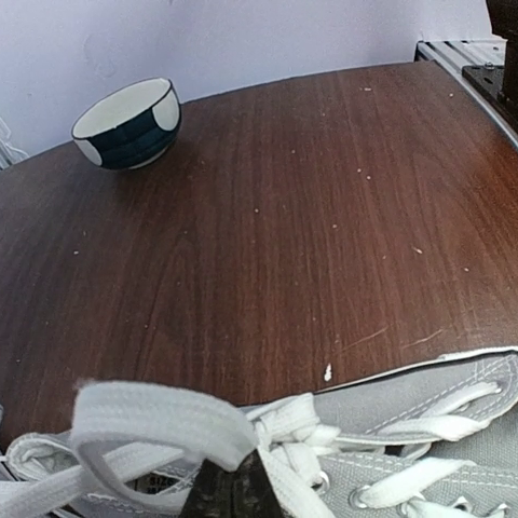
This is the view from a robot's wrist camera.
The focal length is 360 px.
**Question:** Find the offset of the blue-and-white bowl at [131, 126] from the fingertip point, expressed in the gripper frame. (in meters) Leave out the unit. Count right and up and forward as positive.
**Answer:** -0.090, +0.080, +0.259

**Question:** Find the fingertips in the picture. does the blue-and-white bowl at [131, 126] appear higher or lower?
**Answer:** higher

